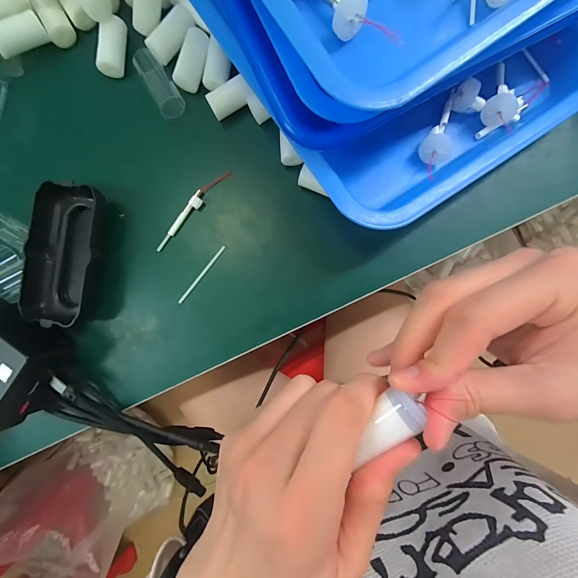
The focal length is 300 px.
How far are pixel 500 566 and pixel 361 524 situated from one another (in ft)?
0.277

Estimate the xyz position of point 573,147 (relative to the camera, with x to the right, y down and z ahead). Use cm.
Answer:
(21.9, -11.0, 23.2)

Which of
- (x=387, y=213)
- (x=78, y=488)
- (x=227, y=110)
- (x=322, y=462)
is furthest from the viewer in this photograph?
(x=78, y=488)

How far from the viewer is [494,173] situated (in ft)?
0.757

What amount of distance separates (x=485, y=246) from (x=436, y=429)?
653 millimetres

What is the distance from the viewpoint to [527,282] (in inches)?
4.36

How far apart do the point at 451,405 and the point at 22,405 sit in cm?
29.5

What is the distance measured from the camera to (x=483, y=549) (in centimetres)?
15.4

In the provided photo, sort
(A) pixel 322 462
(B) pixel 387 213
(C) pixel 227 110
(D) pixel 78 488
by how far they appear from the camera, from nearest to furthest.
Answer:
(A) pixel 322 462 → (B) pixel 387 213 → (C) pixel 227 110 → (D) pixel 78 488

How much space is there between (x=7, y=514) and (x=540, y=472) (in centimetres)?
103.2

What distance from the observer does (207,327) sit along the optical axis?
0.826ft

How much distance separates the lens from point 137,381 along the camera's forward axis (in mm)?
252

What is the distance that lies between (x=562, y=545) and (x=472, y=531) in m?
0.039

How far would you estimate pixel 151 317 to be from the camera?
9.94 inches

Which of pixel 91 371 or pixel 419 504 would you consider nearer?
pixel 419 504

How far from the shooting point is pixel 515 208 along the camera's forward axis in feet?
0.755

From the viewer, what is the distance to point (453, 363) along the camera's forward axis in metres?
0.114

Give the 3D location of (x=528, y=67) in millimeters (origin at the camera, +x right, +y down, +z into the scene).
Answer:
(183, -171, 231)

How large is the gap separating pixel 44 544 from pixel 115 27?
2.779 feet

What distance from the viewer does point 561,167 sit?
232 mm

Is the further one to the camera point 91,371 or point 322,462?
point 91,371

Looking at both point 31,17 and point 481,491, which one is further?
point 31,17

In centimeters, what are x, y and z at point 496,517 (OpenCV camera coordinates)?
(11.7, 13.0, 17.0)
